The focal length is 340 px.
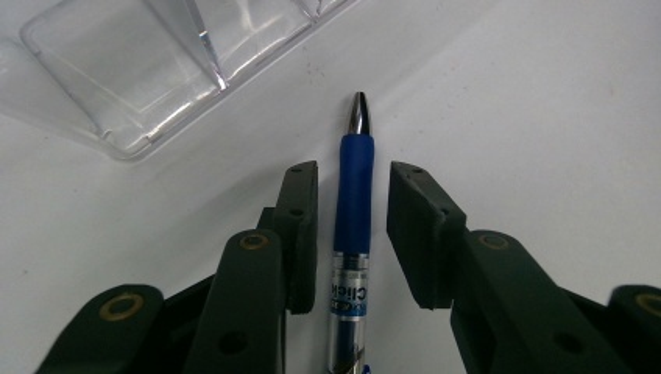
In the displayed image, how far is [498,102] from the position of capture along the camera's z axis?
12.9 centimetres

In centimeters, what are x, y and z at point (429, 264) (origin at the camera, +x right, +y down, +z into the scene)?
(2.3, 1.8, 7.7)

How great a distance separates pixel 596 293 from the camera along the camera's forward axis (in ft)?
0.413

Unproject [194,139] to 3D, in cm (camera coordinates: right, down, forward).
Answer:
(-4.6, -1.6, 11.3)

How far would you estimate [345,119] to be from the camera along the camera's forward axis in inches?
4.75

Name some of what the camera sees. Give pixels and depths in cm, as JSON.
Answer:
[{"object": "blue pen", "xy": [353, 183], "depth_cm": 10.8}]

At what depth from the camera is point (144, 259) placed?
107 mm

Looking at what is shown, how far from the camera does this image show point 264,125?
117 mm

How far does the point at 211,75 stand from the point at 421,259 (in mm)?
91

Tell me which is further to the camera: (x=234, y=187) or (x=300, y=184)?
(x=234, y=187)

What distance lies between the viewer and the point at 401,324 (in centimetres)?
11.5

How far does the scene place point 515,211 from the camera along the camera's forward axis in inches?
4.93

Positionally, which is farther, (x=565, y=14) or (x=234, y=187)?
(x=565, y=14)

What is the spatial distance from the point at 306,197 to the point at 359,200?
0.099 feet

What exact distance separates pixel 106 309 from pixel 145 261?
55mm

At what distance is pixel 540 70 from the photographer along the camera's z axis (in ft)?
0.437

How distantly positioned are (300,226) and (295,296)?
0.050ft

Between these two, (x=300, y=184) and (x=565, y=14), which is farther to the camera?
(x=565, y=14)
